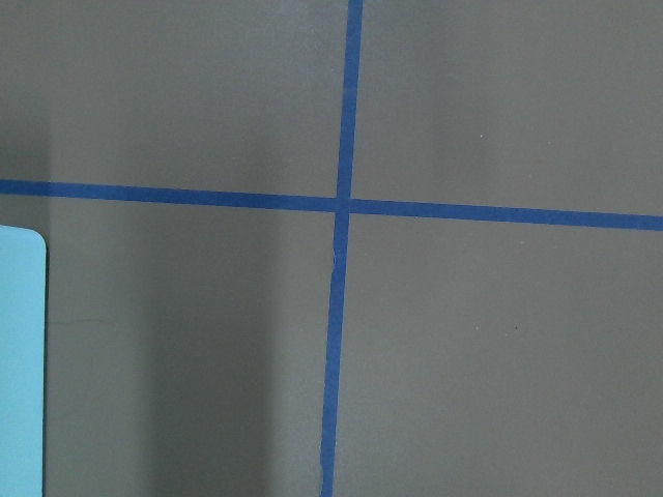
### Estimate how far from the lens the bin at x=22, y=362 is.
Roughly 31.2cm.

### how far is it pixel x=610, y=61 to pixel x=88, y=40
Roughly 36.7cm.

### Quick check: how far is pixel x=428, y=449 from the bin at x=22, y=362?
Roughly 28.4cm.

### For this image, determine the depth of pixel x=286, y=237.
Roughly 34.0cm.

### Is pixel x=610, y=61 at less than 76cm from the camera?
Yep.

